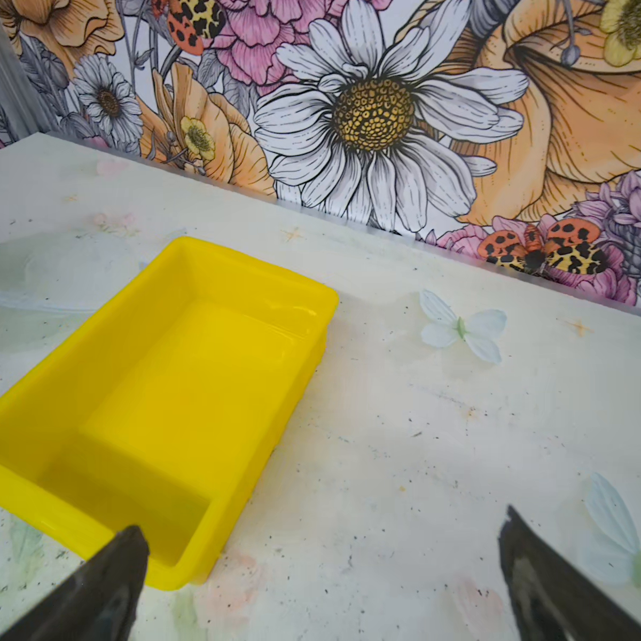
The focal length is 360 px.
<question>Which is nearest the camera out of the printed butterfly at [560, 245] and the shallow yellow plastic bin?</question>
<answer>The shallow yellow plastic bin</answer>
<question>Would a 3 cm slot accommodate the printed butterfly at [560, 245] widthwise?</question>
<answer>Nope</answer>
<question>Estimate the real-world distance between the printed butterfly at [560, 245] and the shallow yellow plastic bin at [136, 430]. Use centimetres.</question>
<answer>52.9 cm</answer>
